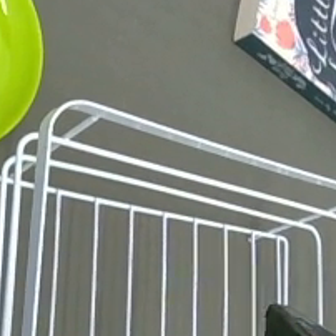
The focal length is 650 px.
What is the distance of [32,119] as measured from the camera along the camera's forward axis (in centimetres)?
43.1

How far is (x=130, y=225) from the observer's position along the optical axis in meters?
0.468

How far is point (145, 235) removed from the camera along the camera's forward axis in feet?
1.565

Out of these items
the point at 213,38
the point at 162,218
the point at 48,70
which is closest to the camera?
the point at 48,70

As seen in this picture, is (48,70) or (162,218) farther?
(162,218)

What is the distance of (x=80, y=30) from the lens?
1.557 ft

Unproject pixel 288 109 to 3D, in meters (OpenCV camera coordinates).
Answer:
(0.109, -0.052, 0.622)

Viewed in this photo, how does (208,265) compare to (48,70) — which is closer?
(48,70)

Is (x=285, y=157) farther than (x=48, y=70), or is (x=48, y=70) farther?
(x=285, y=157)

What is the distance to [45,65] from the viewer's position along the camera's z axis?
447mm

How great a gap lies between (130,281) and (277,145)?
8.38 inches

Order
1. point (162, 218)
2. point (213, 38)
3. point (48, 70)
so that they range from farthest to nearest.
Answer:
point (213, 38) → point (162, 218) → point (48, 70)

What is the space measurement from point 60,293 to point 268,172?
24.3cm

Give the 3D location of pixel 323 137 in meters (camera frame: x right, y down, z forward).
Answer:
(0.147, -0.028, 0.651)

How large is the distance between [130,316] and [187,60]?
215 millimetres

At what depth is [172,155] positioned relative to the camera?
0.510 meters

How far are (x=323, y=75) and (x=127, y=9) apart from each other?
0.706ft

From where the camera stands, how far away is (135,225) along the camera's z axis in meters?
0.473

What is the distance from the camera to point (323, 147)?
0.649m

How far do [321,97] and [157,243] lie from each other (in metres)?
0.246

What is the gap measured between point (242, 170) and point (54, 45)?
197 mm

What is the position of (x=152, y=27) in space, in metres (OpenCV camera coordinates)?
(-0.014, -0.109, 0.524)

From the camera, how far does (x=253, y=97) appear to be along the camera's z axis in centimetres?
59.1
